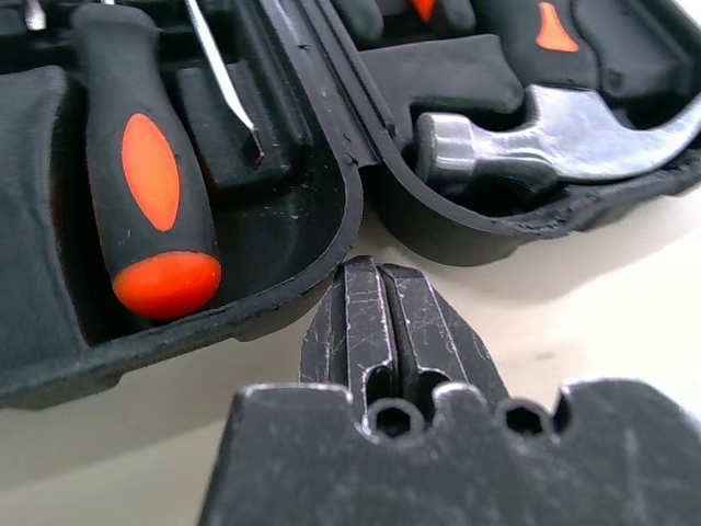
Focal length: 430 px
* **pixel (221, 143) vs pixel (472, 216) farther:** pixel (221, 143)
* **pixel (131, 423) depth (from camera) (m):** 0.10
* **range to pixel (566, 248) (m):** 0.14
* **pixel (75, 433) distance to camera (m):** 0.10
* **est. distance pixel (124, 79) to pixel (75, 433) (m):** 0.09
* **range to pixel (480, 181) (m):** 0.12
